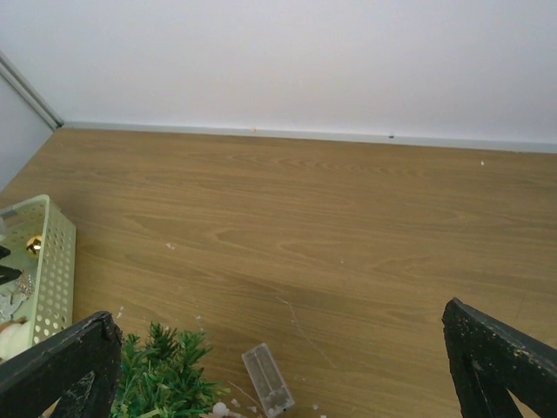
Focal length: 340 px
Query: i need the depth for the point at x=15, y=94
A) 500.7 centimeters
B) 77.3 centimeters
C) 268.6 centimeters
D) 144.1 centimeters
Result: B
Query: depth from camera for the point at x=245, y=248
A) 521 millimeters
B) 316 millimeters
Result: A
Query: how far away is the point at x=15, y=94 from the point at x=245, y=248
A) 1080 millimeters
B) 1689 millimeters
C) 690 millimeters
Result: C
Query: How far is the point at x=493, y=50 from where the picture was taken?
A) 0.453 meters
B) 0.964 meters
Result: A
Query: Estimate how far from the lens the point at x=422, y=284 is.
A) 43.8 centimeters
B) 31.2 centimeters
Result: A
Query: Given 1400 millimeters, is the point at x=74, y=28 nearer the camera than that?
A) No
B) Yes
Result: B
